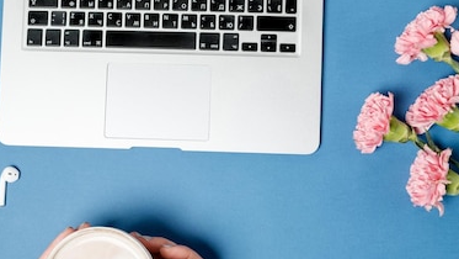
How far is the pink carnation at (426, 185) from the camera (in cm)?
70.6
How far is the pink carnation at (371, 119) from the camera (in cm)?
73.0
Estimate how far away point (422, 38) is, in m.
0.73
